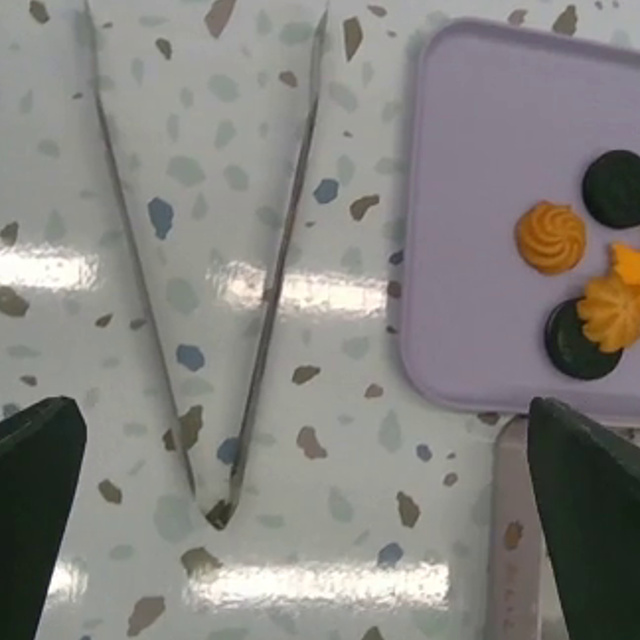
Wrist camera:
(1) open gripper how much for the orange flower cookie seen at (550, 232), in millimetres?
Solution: 39 millimeters
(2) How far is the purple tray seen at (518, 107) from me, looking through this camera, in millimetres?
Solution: 450 millimeters
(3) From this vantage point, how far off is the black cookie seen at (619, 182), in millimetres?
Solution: 444 millimeters
